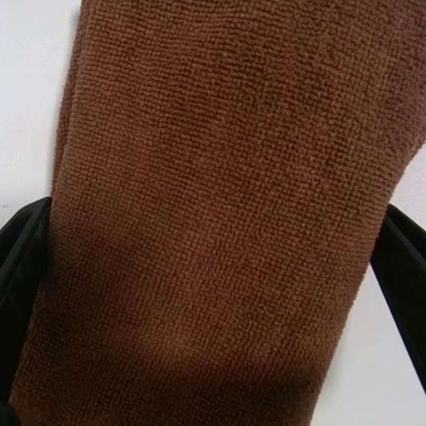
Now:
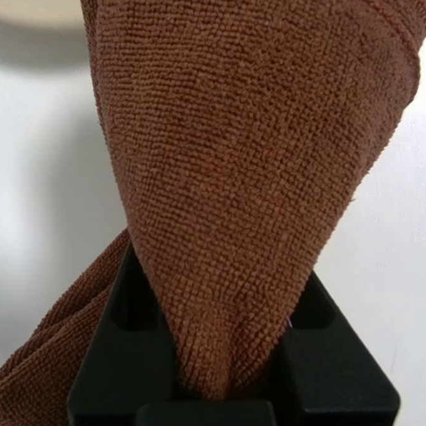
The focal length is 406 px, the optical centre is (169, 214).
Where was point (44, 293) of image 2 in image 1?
hidden
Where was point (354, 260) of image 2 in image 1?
out of view
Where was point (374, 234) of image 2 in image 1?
out of view
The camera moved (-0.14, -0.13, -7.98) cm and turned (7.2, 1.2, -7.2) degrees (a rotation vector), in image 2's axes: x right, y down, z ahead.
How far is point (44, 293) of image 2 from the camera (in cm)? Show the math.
Same point in image 1: hidden, so can't triangulate
Estimated depth ~ 22.8 cm
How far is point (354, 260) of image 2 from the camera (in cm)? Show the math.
Same point in image 1: out of view, so can't triangulate
Estimated depth ~ 20.6 cm
